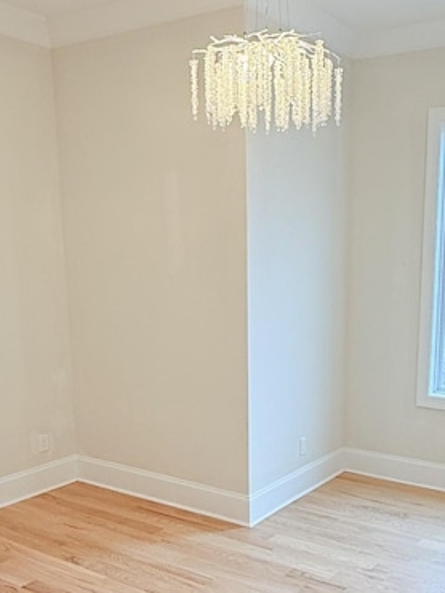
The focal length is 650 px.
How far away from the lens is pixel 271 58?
8.10ft

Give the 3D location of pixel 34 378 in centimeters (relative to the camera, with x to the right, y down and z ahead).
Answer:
(-116, 54, 422)

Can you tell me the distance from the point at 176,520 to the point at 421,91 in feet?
9.74

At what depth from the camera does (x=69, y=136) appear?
14.0 feet

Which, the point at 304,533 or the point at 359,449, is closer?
the point at 304,533

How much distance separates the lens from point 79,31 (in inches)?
162

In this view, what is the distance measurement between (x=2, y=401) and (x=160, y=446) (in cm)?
98

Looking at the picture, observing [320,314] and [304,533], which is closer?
[304,533]

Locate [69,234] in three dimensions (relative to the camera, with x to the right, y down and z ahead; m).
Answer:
(-0.94, -0.36, 4.34)

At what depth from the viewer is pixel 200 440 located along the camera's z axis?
3.75 metres

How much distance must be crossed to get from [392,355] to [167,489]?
1702 millimetres

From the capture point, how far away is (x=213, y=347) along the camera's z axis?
3.65 meters

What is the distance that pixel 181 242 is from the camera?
3.75 m

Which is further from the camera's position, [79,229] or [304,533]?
[79,229]

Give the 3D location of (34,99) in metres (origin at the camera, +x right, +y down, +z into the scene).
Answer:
(-1.09, -1.13, 4.24)

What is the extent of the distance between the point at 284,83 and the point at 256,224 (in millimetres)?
1118

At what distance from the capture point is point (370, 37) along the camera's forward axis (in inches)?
166

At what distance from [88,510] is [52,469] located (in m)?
0.52

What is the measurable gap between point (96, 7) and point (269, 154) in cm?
129

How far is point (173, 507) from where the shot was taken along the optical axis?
388 centimetres

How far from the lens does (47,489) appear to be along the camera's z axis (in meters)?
4.24
